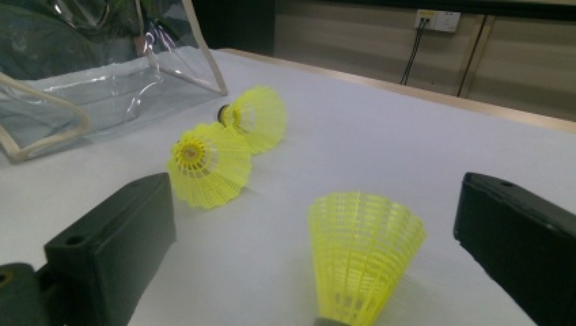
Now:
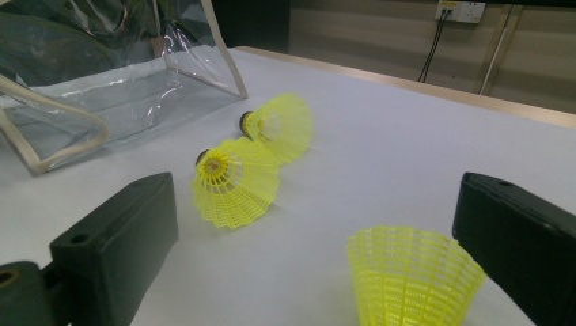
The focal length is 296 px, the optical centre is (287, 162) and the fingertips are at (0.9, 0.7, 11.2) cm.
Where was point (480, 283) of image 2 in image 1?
[418, 241]
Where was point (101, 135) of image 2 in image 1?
[82, 125]
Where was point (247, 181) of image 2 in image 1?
[222, 166]
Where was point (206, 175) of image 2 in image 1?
[183, 161]
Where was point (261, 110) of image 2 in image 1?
[237, 103]
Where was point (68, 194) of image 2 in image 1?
[48, 180]
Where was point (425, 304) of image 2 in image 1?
[368, 259]
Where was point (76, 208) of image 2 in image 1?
[56, 192]
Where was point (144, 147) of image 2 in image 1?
[125, 138]
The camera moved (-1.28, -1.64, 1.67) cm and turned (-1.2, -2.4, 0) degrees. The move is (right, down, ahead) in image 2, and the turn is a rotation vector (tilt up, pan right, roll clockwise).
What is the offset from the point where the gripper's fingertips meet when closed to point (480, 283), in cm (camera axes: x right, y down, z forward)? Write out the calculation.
Same point in image 1: (418, 241)
Lens distortion: small
Corrected for the turn = (418, 241) rotated by (1.2, 2.4, 0) degrees = (432, 236)
Parallax in x = 432 − 480 = -48 px
Pixels from centre = 432 − 287 = 145 px
Depth = (focal length × move right − pixels from centre × move ahead) / parallax = (296 × (-1.28) − 145 × 1.67) / (-48) = (-378.88 − 242.15) / (-48) = -621.03 / (-48) = 12.9 cm
Right of the camera = (x − centre x) × depth / focal length = (480 − 287) × 12.9 / 296 = 8.4 cm
Down from the camera = (y − centre y) × depth / focal length = (283 − 162) × 12.9 / 296 = 5.3 cm
From the fingertips = (right, down, depth) − fingertips = (8.4, 5.3, 12.9) − (0.9, 0.7, 11.2) = (7.5, 4.6, 1.7) cm
Between the fingers? no
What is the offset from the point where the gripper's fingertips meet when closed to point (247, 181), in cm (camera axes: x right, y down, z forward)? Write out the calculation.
Same point in image 1: (222, 166)
Lens distortion: small
Corrected for the turn = (222, 166) rotated by (1.2, 2.4, 0) degrees = (235, 160)
Parallax in y = 160 − 181 = -21 px
Pixels from centre = 160 − 162 = -2 px
Depth = (focal length × move down − pixels from centre × move ahead) / parallax = (296 × (-1.64) − (-2) × 1.67) / (-21) = (-485.44 − (-3.34)) / (-21) = -482.1 / (-21) = 23.0 cm
Right of the camera = (x − centre x) × depth / focal length = (247 − 287) × 23.0 / 296 = -3.1 cm
Down from the camera = (y − centre y) × depth / focal length = (181 − 162) × 23.0 / 296 = 1.5 cm
From the fingertips = (right, down, depth) − fingertips = (-3.1, 1.5, 23.0) − (0.9, 0.7, 11.2) = (-4.0, 0.8, 11.8) cm
Between the fingers? no
